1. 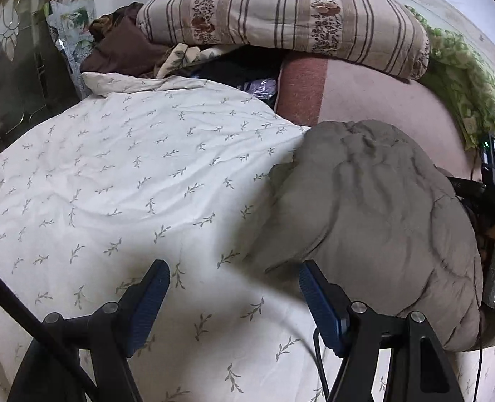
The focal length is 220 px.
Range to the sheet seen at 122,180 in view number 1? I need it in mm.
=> About 268 millimeters from the camera.
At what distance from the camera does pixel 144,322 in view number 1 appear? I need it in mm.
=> It's 68 millimeters away.
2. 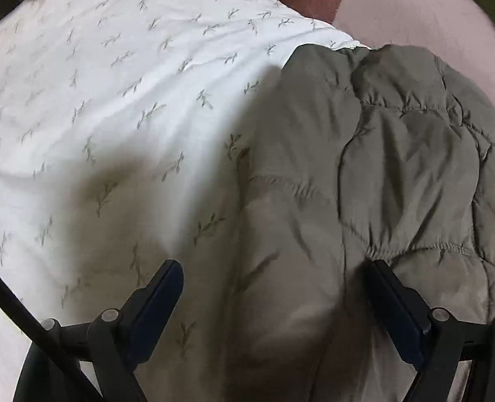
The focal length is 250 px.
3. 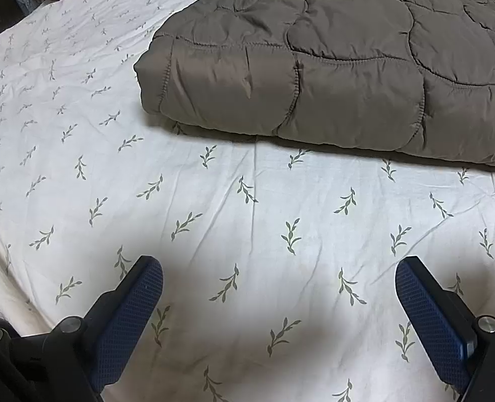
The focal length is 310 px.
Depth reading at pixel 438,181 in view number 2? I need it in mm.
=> Around 101 millimeters.
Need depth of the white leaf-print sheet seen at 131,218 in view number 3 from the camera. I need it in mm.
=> I'd estimate 226 millimeters.
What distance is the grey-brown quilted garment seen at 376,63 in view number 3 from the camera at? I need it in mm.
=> Estimated at 188 millimeters.
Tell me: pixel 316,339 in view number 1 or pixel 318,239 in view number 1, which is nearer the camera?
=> Pixel 318,239 in view number 1.
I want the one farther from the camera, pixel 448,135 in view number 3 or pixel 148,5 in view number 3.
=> Pixel 148,5 in view number 3, I'd say.
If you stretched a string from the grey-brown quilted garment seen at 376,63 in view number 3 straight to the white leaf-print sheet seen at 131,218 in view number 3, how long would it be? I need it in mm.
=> The distance is about 214 millimeters.
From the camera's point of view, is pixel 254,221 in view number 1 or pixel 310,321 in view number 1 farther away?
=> Pixel 254,221 in view number 1, by depth.
